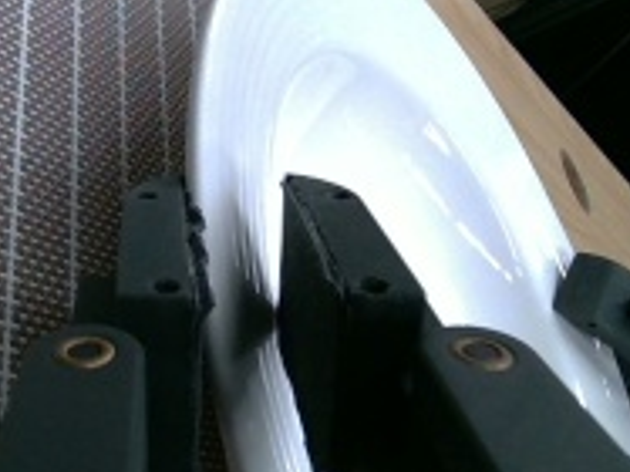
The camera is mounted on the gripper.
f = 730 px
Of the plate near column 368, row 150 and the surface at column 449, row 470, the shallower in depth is the surface at column 449, row 470.
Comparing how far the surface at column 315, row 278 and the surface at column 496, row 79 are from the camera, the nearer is the surface at column 315, row 278.
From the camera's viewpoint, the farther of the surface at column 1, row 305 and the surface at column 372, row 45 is the surface at column 372, row 45.
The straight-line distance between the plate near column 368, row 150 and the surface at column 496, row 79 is 264mm.
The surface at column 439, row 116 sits 233mm from the camera.
